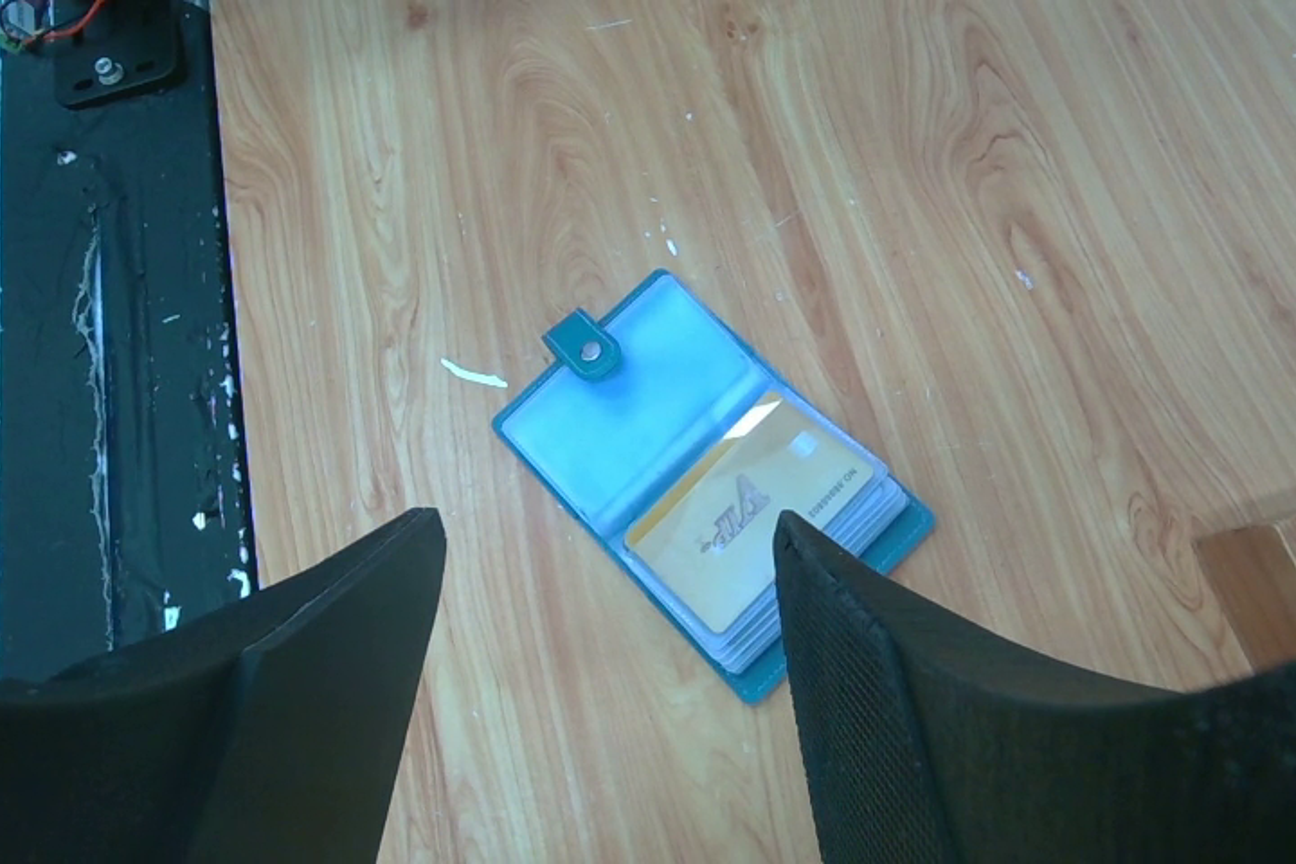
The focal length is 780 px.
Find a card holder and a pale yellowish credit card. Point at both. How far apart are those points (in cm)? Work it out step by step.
Card holder: pixel (656, 378), depth ~ 32.2 cm
Pale yellowish credit card: pixel (778, 467), depth ~ 30.0 cm
Gap in the image plane ~ 5.9 cm
Depth gap = 32.2 - 30.0 = 2.2 cm
Distance = sqrt(gap in the image plane**2 + depth gap**2) = sqrt(5.9**2 + 2.2**2) = 6.3 cm
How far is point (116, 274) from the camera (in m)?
0.385
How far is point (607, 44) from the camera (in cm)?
39.0
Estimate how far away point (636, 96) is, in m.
0.379
